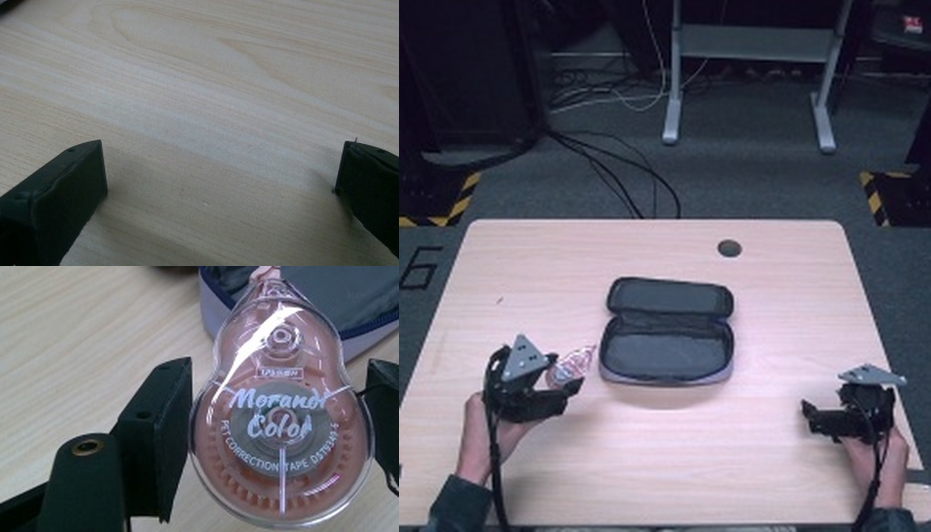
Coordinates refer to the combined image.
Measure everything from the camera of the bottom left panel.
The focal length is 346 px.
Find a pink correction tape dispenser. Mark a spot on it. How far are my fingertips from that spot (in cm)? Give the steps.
Where the fingertips would meet: pixel (280, 390), depth ≈ 11.4 cm
Pink correction tape dispenser: pixel (280, 416), depth ≈ 7.9 cm
Ahead = object depth − fingertip depth = 7.9 − 11.4 = -3.5 cm
Right of the fingertips ≈ -0.3 cm
Down from the fingertips ≈ 0.3 cm
Distance = √(ahead² + right² + down²) = √((-3.5)² + (-0.3)² + 0.3²) = 3.5 cm
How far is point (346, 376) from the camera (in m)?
0.090
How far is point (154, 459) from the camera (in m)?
0.071
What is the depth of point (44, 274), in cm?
27.8
